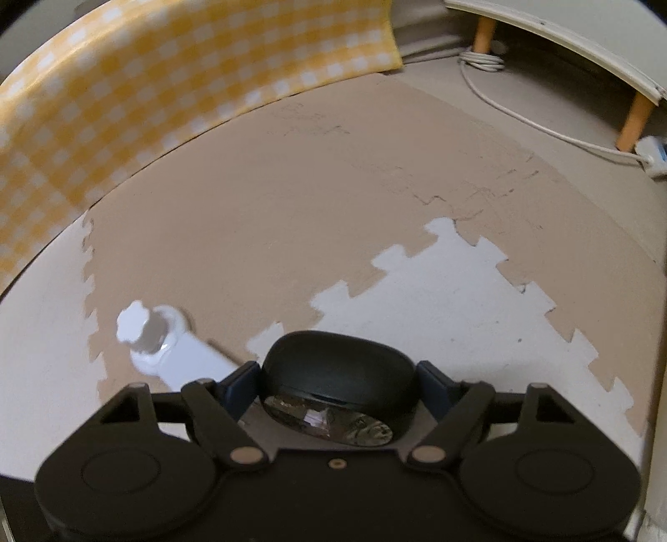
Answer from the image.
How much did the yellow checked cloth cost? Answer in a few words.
Can't tell from the photo

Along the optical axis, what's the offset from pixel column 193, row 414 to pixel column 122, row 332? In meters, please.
0.085

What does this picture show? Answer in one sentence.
A black gripper holds a rounded black object above beige and white interlocking floor mats, with a white item beside it, a yellow checked cloth at the upper left and a white cord near wooden legs at the upper right.

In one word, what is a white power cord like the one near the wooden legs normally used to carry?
Electricity

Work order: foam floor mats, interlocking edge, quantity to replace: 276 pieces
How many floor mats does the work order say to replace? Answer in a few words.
276 pieces

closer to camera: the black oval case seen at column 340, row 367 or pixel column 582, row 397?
black oval case seen at column 340, row 367

